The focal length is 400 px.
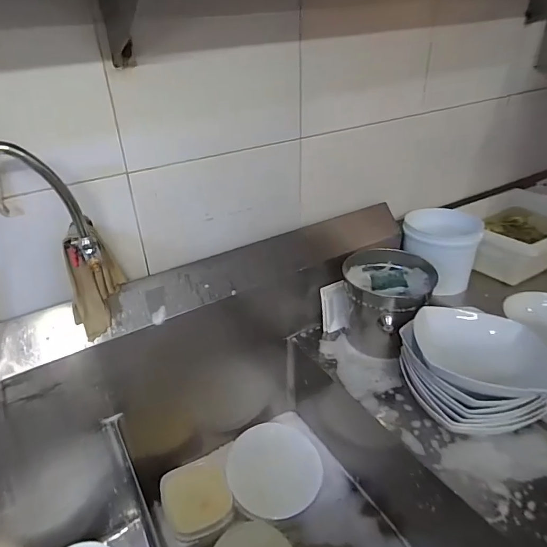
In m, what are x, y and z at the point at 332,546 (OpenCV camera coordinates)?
(0.115, 0.548, 0.828)

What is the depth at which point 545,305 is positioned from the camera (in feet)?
3.10

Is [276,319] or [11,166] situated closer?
[11,166]

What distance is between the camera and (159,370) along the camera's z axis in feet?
3.32

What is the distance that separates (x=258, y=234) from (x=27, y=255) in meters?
0.47

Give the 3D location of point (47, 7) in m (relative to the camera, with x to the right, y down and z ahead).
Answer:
(-0.332, -0.392, 0.544)

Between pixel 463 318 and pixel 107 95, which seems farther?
pixel 463 318

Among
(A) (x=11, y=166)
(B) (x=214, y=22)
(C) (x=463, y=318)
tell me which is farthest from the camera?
(C) (x=463, y=318)

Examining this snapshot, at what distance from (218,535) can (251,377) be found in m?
0.37

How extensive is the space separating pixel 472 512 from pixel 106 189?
2.700ft

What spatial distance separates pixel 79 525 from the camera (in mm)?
875

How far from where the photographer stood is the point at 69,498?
85.2 centimetres

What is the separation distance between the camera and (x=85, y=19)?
1.890ft

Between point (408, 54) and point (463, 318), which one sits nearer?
point (463, 318)

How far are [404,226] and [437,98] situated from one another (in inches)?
13.72

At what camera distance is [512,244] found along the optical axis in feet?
3.29

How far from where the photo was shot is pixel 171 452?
3.107ft

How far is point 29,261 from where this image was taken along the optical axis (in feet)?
2.20

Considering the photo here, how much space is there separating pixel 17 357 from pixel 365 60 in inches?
40.65

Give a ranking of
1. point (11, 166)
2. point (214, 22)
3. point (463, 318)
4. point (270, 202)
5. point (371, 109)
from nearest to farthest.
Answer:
point (11, 166) < point (214, 22) < point (463, 318) < point (270, 202) < point (371, 109)

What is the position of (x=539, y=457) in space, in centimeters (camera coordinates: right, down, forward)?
(44.8, 31.1, 72.0)

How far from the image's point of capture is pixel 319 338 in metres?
1.01

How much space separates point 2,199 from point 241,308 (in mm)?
634
